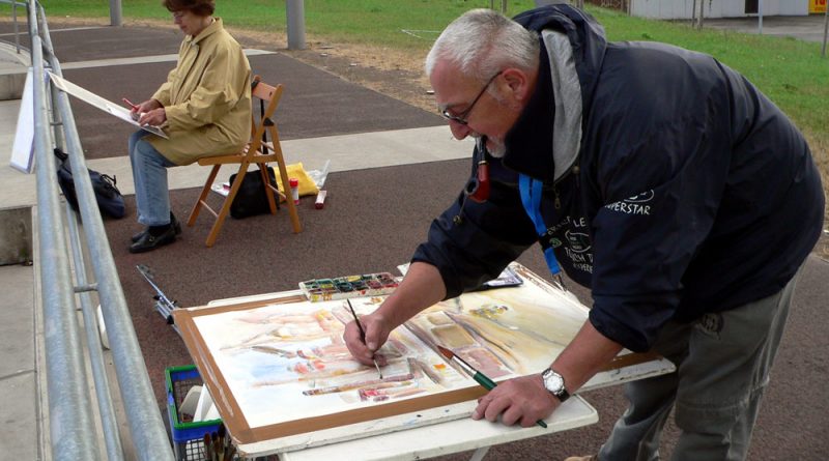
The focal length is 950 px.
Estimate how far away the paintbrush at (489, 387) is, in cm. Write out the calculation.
Opposite edges: (437, 346), (546, 427)
Actual span across the view ≈ 33.6 cm
Apparent span = √((546 − 437)² + (427 − 346)²) = 136 px
Distance = focal length × actual span / apparent span = 950 × 33.6 / 136 = 234.7 cm
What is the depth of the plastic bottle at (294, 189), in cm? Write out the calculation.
Opposite edges: (293, 178), (297, 204)
Actual span across the view ≈ 18.8 cm
Apparent span = √((297 − 293)² + (204 − 178)²) = 26 px
Distance = focal length × actual span / apparent span = 950 × 18.8 / 26 = 686.9 cm
